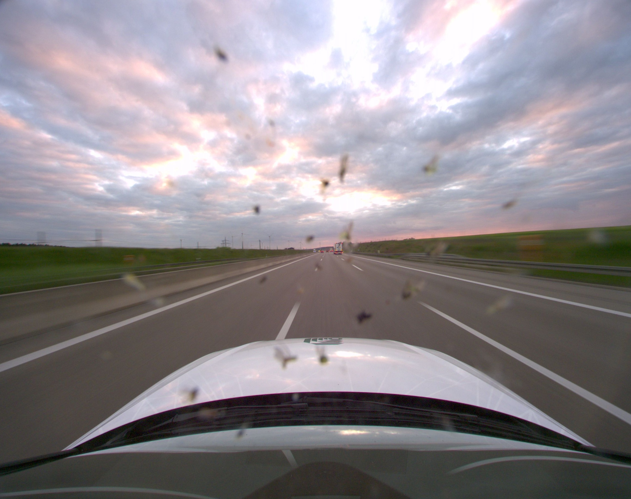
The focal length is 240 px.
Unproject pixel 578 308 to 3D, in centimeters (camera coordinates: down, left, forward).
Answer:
(143, -614, 562)

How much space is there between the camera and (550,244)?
15887mm

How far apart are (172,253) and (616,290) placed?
176ft

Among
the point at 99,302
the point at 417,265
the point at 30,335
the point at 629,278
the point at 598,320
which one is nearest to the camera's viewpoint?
the point at 30,335

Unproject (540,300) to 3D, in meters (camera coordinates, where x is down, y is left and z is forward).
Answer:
(1.43, -6.09, 6.53)

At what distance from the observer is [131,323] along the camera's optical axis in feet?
16.9

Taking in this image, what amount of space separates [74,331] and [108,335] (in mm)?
1032

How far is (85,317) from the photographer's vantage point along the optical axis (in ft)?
17.8

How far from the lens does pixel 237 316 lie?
5.51 metres

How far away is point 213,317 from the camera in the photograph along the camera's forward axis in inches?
216

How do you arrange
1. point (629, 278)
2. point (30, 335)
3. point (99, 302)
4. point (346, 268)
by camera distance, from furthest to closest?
point (346, 268)
point (629, 278)
point (99, 302)
point (30, 335)

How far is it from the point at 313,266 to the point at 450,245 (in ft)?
55.0

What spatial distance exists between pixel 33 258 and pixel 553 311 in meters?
38.8

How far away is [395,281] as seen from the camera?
1105 centimetres

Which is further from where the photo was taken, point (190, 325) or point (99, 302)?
point (99, 302)

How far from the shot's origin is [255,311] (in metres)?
5.94

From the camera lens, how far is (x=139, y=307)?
6668 millimetres

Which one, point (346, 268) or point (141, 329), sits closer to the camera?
point (141, 329)

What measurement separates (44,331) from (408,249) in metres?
42.3

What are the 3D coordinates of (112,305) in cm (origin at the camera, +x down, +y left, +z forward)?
(148, 546, 622)

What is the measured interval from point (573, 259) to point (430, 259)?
15275 mm

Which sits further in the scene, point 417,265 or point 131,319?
point 417,265

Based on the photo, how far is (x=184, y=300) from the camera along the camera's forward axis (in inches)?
297
